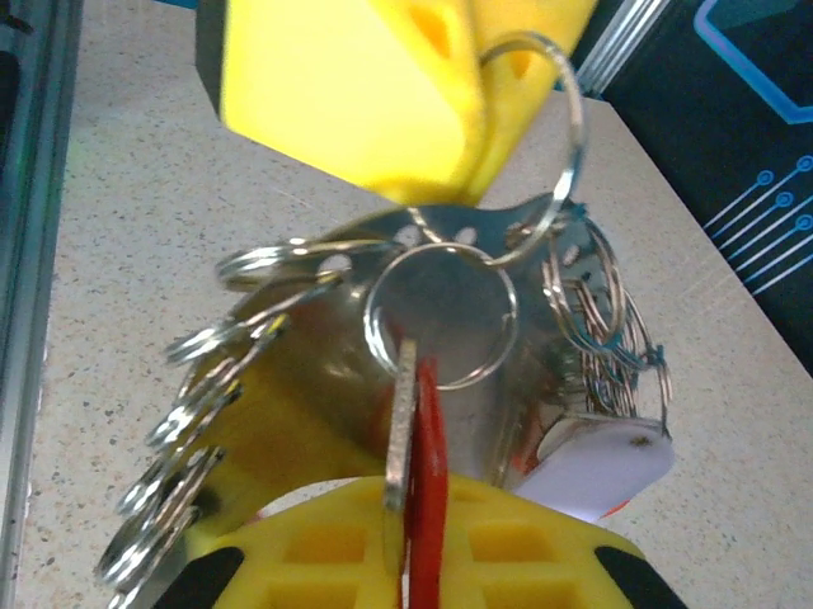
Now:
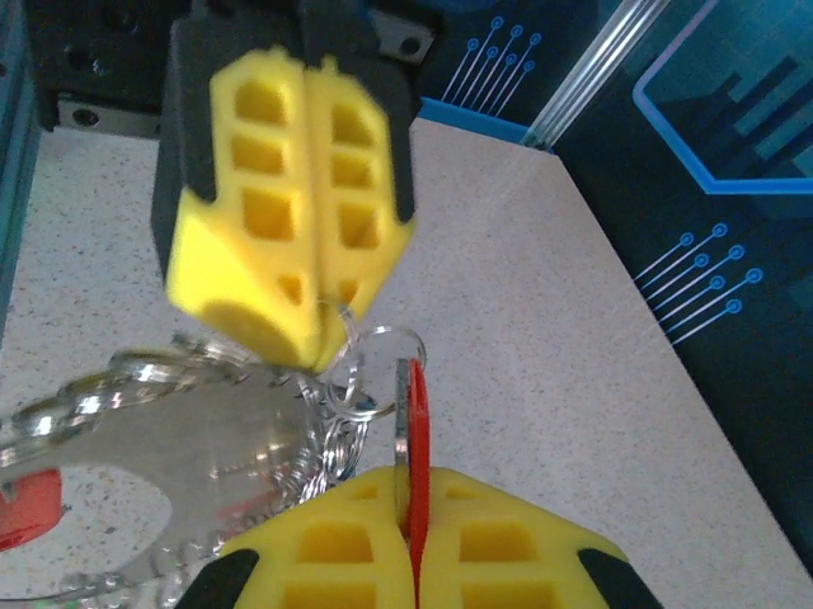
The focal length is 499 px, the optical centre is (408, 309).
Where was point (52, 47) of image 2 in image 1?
moved
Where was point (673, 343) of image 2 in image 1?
[754, 293]
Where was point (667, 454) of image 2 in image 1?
[760, 412]
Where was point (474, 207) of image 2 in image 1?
[526, 158]
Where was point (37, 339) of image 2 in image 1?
[84, 307]
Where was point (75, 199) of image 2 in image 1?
[112, 164]
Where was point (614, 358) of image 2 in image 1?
[691, 311]
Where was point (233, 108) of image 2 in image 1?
out of view
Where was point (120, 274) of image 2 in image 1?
[163, 238]
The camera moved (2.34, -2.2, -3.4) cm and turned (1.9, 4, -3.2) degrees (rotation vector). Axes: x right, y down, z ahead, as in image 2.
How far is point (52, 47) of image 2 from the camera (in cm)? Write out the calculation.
Same point in image 1: it moved, so can't triangulate
Estimated depth ≈ 11.0 cm
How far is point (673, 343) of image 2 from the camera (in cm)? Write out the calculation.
Same point in image 1: (754, 293)
Lens distortion: small
Without the rotation = (754, 293) rotated by (-1.9, -4, 3.2) degrees = (705, 327)
Parallax in x = 705 - 673 = 32 px
Pixels from centre = 705 - 408 = 297 px
Depth = (focal length × move right - pixels from centre × move ahead) / parallax = (499 × 2.34 - 297 × (-3.4)) / 32 = (1167.66 - (-1009.8)) / 32 = 2177.46 / 32 = 68.0 cm
